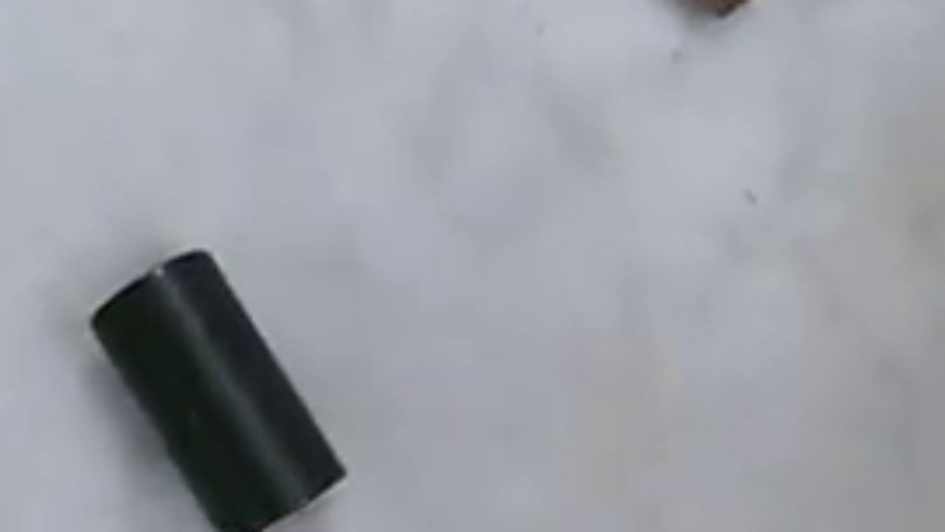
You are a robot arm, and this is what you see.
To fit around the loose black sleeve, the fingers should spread 0.7 in.
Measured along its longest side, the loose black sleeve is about 1.4 in.
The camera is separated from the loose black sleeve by 7.7 in.
